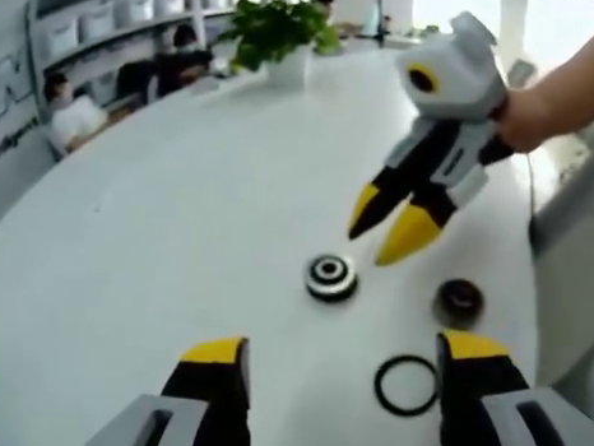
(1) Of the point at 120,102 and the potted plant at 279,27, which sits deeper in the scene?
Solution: As for the point at 120,102 and the potted plant at 279,27, the farther away is the point at 120,102.
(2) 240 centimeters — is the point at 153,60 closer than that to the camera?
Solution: Yes.
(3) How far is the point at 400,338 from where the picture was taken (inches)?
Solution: The point at 400,338 appears at a camera distance of 7.0 inches.
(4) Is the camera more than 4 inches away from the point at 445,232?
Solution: Yes.
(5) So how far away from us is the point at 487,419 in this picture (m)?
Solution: The point at 487,419 has a depth from the camera of 0.043 meters.
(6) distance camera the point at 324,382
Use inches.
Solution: Measured from the camera, the point at 324,382 is 6.4 inches away.
